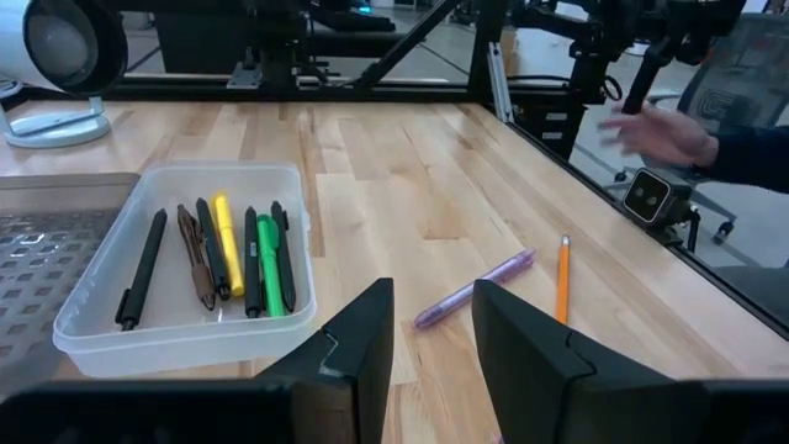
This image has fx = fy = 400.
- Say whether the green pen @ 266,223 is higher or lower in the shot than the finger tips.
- The green pen @ 266,223 is higher in the shot.
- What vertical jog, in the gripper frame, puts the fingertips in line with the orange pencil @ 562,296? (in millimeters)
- It's 103mm down.
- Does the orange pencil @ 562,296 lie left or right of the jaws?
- Easy: right.
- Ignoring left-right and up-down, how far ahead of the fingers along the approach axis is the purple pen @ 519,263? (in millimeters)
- About 211mm.
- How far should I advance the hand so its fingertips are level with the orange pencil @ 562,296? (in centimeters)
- It's 17.6cm.
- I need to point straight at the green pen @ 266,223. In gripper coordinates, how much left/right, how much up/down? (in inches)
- It's 4.7in left and 2.2in down in the gripper's frame.
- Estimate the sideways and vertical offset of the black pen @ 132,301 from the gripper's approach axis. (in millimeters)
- Aligning the claw with the black pen @ 132,301 in gripper coordinates takes 184mm left and 79mm down.
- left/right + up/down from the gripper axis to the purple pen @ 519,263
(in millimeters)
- It's 92mm right and 90mm down.
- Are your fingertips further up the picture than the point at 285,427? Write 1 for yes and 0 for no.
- 1.
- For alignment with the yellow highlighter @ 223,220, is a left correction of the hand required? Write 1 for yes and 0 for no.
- 1
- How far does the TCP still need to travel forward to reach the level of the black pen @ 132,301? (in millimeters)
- About 128mm, forward only.
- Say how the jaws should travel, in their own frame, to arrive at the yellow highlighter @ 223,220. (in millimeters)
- Shift 157mm left, 54mm down and 217mm forward.
